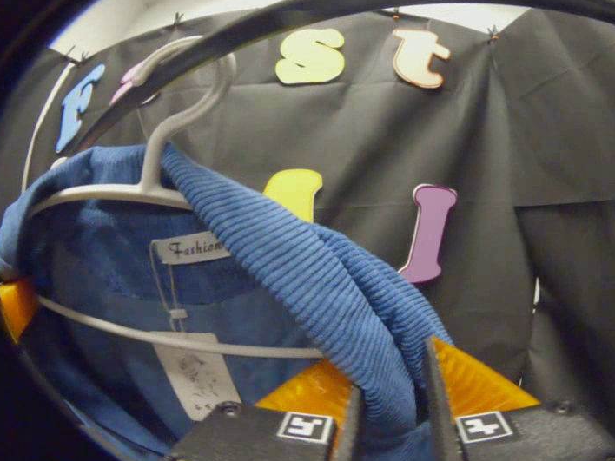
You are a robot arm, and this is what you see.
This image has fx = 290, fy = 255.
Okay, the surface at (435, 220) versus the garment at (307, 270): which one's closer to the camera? The garment at (307, 270) is the nearer one.
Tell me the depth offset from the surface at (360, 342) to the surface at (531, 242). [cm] About 45.5 centimeters further away.
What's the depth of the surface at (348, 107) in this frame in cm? It's about 66.0 centimeters away.
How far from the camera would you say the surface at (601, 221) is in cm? Roughly 32.2 centimeters.
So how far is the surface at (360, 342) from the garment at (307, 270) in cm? ~4.0 centimeters
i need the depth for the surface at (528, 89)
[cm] Approximately 51.3 centimeters.
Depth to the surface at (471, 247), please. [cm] It's 63.2 centimeters away.
